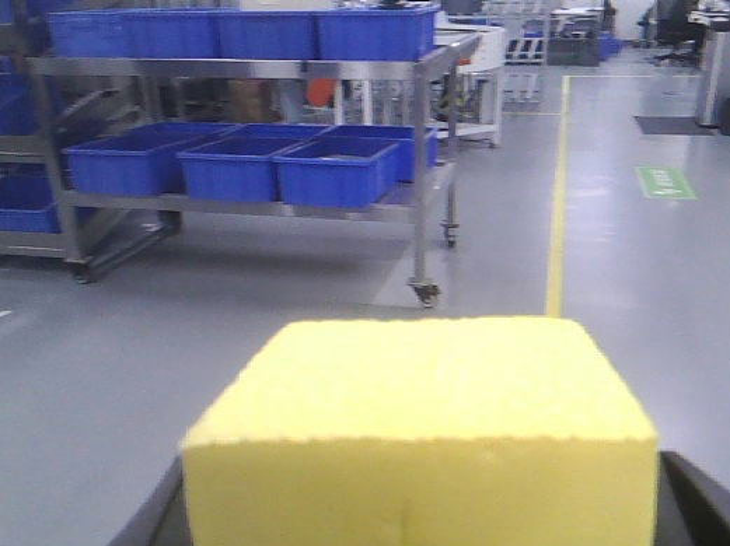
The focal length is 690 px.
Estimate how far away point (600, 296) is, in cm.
261.7
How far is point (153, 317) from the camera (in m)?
2.513
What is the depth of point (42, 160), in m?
2.654
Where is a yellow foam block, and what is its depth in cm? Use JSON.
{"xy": [425, 462], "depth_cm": 7.6}
